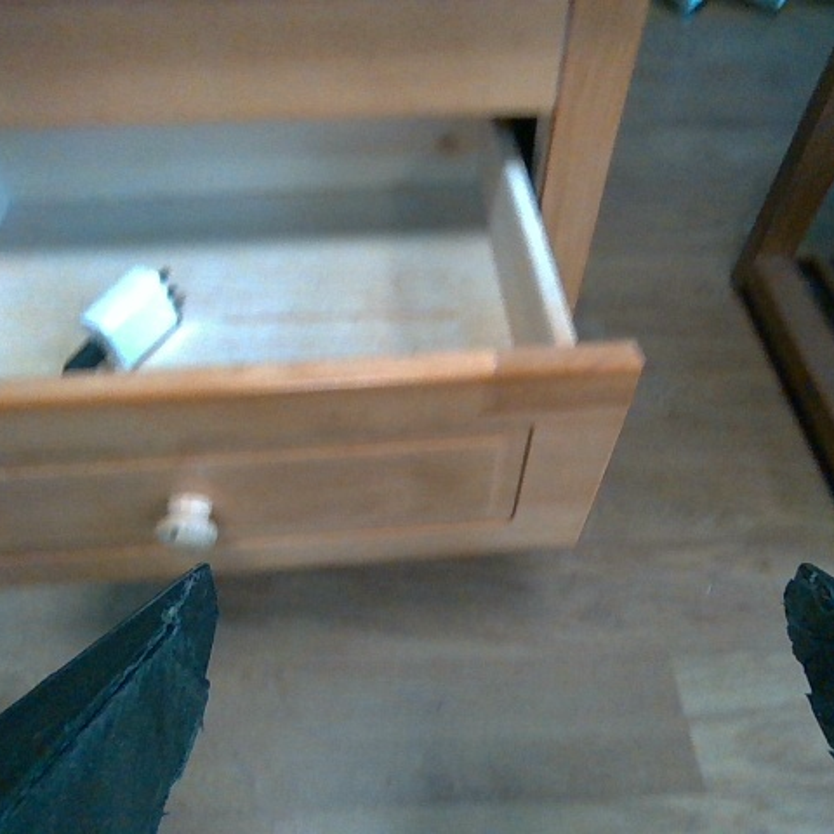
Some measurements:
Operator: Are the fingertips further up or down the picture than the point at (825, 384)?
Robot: down
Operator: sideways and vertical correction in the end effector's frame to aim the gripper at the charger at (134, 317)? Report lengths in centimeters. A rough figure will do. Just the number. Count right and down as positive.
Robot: (-18, 7)
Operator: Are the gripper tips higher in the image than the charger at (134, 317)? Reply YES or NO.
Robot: NO
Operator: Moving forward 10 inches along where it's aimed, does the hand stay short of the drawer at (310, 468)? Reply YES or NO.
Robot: NO
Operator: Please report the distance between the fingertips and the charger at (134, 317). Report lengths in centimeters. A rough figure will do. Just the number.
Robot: 35
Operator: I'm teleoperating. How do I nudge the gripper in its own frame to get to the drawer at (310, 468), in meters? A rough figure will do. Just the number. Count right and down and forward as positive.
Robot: (-0.06, 0.09, 0.16)
